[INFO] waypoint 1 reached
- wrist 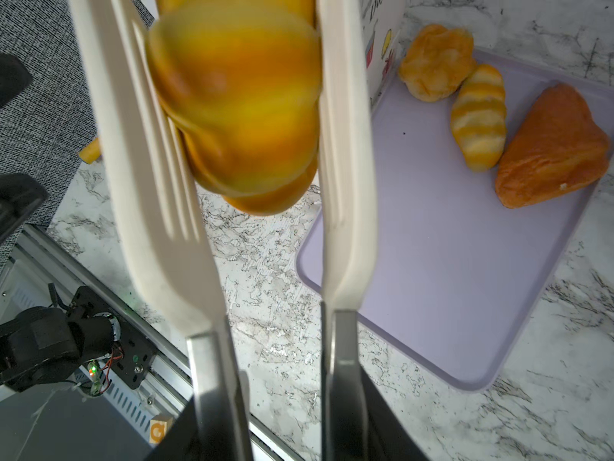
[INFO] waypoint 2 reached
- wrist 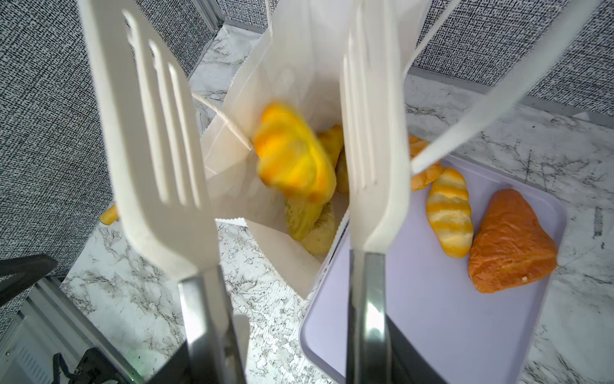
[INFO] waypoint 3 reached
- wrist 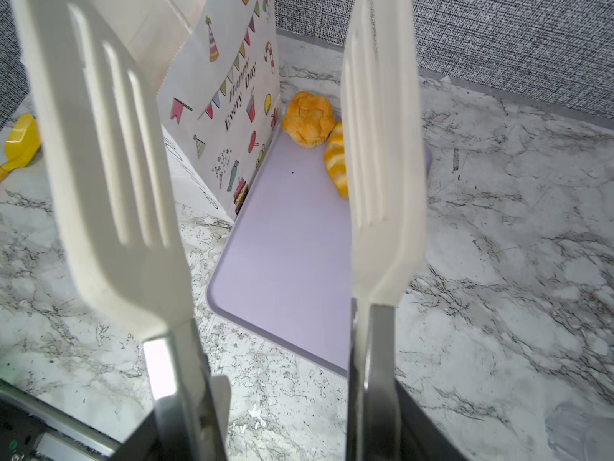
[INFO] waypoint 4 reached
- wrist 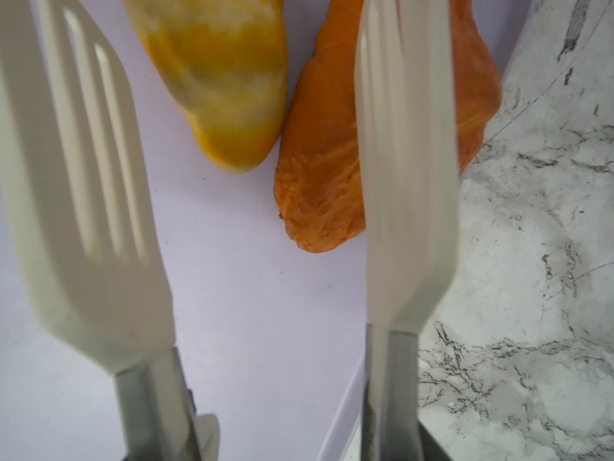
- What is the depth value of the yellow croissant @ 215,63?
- It's roughly 11 cm from the lens.
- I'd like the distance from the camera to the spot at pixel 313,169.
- The depth is 13 cm.
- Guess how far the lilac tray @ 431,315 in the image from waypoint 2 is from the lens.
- I'd say 32 cm.
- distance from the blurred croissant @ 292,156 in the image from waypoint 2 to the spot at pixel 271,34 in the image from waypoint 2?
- Estimated: 9 cm.
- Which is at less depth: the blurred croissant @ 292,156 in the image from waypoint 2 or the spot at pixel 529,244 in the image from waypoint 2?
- The nearer one is the blurred croissant @ 292,156 in the image from waypoint 2.
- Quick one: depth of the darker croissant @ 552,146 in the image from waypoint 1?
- It's 30 cm away.
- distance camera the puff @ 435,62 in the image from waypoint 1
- 33 cm or so.
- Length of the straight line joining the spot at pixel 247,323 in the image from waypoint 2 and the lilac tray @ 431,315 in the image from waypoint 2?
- Roughly 34 cm.
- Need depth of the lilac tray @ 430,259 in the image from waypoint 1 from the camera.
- Roughly 35 cm from the viewpoint.
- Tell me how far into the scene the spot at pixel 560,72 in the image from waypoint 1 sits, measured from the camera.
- It's about 34 cm away.
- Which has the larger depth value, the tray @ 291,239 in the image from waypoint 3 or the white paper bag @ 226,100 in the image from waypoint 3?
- The tray, by depth.
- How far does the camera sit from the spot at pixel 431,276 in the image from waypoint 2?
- It's roughly 33 cm from the lens.
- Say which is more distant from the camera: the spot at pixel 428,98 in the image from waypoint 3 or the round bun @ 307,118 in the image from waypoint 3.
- The spot at pixel 428,98 in the image from waypoint 3 sits farther back.
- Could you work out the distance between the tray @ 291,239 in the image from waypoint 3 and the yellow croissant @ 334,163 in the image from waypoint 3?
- Around 13 cm.
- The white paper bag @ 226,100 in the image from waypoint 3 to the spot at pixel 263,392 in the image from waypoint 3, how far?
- I'd say 35 cm.
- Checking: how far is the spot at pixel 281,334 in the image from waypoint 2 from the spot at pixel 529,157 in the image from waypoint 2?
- About 49 cm apart.
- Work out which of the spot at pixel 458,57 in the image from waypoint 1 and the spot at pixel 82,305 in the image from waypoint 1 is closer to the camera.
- The spot at pixel 458,57 in the image from waypoint 1 is nearer.
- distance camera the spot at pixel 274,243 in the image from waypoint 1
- Maybe 40 cm.
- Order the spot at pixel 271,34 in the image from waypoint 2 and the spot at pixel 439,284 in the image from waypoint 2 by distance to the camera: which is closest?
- I'd say the spot at pixel 271,34 in the image from waypoint 2.
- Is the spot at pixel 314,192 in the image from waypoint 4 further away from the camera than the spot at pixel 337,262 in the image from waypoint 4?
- No.
